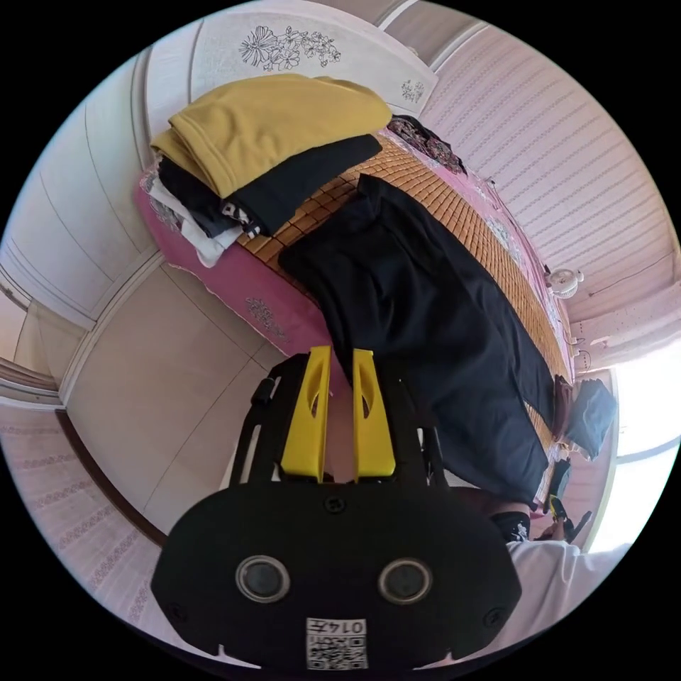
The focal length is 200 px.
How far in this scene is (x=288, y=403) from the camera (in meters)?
0.082

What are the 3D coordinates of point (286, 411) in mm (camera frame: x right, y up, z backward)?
(-23, -26, -78)

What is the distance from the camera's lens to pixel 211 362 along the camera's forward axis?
543mm

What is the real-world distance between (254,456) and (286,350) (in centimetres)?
36.8

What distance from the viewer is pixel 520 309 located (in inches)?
18.54

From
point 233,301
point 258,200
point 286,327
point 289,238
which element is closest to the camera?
point 258,200

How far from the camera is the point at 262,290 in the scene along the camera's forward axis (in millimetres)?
254

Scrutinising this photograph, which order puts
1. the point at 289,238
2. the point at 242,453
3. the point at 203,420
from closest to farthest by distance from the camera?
the point at 242,453, the point at 289,238, the point at 203,420

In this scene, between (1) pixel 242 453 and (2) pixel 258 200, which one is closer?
(1) pixel 242 453

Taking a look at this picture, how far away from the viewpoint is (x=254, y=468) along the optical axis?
5.7cm

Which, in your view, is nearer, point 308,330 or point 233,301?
point 308,330

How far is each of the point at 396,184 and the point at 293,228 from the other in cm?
32.1

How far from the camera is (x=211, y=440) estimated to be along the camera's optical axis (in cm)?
49.6

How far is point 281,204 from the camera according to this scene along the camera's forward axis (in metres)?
0.176

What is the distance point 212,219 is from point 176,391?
56.1cm

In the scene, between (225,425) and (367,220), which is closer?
(367,220)

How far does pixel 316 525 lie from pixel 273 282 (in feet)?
0.785

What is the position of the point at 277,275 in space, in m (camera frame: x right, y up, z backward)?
(-0.077, 0.084, -0.219)

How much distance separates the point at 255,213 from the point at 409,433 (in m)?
0.226

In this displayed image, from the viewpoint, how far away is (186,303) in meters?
0.542

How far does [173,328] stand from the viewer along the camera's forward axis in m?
0.512

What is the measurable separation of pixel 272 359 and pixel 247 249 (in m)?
0.449

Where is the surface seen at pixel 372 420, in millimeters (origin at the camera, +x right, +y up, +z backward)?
(12, -29, -76)
